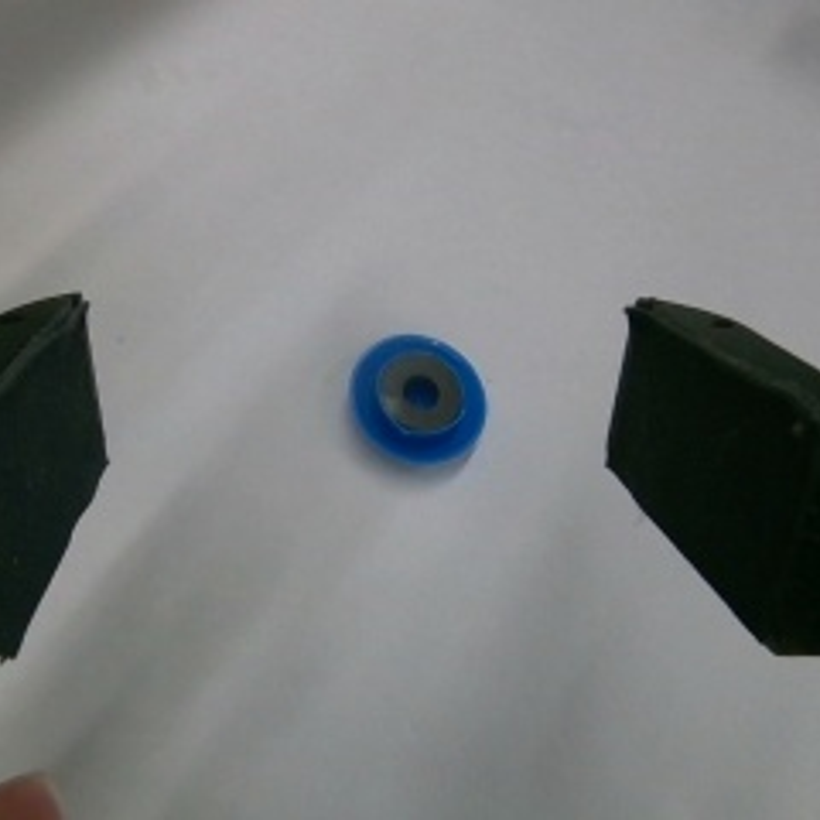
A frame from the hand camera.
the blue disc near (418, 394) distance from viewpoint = 15.8 centimeters.
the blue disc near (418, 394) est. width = 2.8 centimeters.
